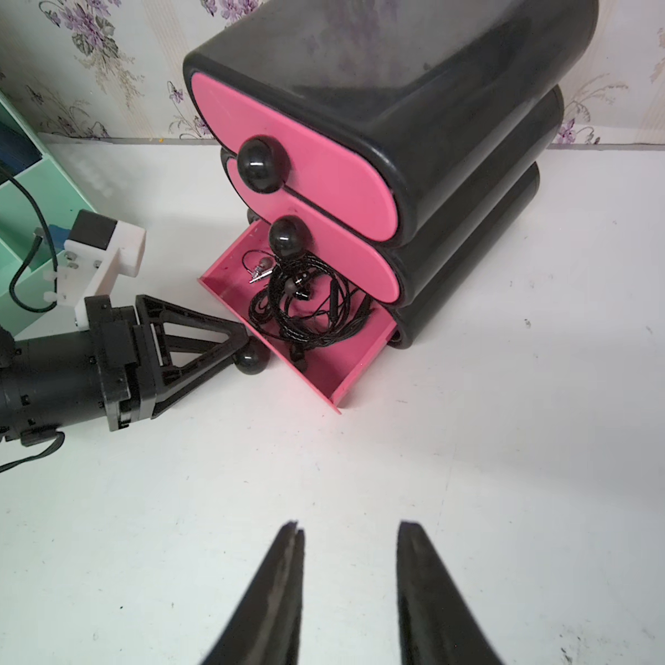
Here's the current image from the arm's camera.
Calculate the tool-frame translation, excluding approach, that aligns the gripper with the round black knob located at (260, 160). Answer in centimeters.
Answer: Left 4.8 centimeters / up 7.4 centimeters
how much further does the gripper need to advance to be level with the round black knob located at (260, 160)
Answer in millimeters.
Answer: 165 millimeters
